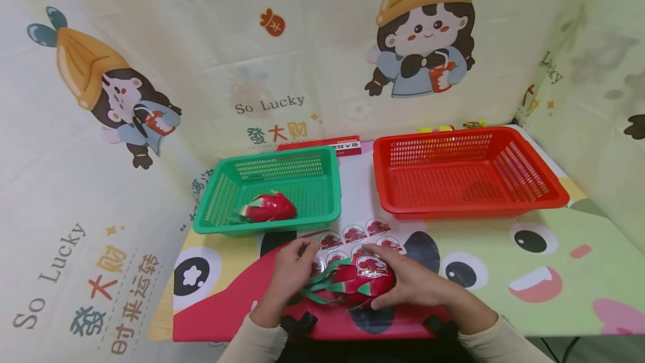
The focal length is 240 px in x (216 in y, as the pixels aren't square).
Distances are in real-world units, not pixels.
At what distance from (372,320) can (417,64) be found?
0.677 m

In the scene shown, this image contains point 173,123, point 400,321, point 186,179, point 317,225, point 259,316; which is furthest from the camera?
point 186,179

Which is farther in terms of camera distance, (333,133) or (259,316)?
(333,133)

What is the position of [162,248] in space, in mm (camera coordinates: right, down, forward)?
(-469, 217, 710)

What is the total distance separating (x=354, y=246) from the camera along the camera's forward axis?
0.565 meters

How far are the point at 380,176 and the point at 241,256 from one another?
400mm

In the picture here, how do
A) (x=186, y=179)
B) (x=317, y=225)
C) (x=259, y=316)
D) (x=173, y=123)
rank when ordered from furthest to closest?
(x=186, y=179)
(x=173, y=123)
(x=317, y=225)
(x=259, y=316)

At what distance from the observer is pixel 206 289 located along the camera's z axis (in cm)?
55.5

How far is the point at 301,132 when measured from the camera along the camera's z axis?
0.808 meters

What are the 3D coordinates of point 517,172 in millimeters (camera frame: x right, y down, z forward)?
(454, -24, 563)

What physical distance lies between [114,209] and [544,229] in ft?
3.238

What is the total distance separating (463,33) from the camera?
1.921ft

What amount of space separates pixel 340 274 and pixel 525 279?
1.159ft

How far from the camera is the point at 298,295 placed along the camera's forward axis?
1.630 ft

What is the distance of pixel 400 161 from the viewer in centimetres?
70.1

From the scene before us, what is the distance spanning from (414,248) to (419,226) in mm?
66

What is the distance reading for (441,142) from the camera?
0.654 meters

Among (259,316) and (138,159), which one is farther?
(138,159)

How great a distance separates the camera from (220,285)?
555mm

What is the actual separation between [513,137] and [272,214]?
608mm

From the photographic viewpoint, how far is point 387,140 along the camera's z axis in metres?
0.639

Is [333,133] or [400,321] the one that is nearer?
[400,321]

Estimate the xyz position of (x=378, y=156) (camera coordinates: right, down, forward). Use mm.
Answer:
(142, -69, 608)
